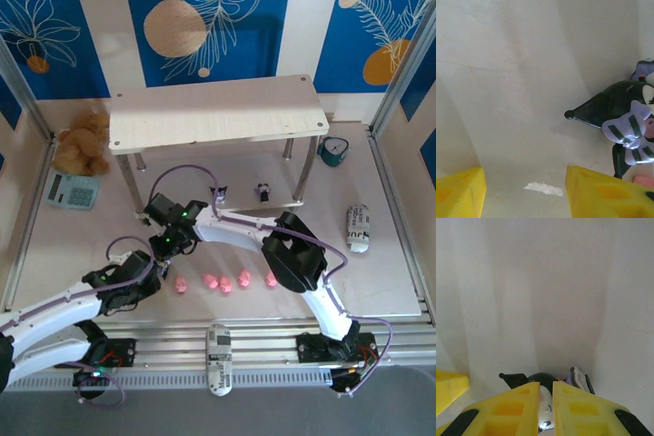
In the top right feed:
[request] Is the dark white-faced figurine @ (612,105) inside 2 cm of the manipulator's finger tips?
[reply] no
